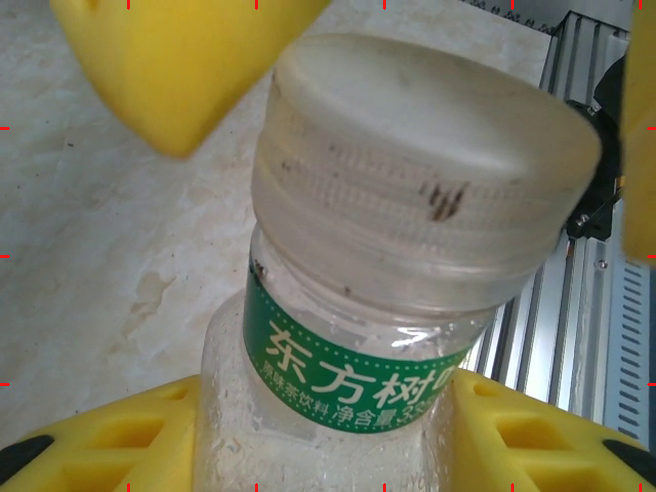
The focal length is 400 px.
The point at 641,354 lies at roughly 37 cm from the camera.
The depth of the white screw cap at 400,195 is 5 cm.
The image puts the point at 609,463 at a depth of 6 cm.
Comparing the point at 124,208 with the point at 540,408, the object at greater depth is the point at 124,208.
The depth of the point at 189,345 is 33 cm.
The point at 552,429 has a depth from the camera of 7 cm.
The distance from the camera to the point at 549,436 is 7 cm.
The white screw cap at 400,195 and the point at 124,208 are 38 cm apart.
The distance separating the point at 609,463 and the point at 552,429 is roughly 1 cm.
